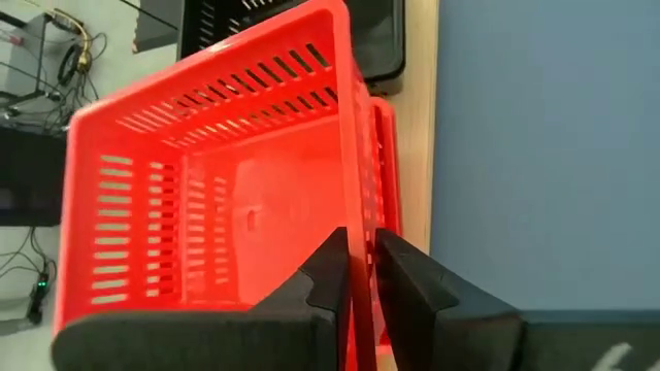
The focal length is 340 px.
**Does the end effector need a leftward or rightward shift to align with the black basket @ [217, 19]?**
Left!

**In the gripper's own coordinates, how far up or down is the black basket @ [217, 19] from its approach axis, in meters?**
Go 0.090 meters up.

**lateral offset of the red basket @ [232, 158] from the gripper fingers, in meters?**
Probably 0.072 meters to the left.

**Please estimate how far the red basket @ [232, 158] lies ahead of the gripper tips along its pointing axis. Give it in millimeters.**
Estimated 102 millimeters.

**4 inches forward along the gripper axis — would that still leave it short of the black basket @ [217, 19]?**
Yes.

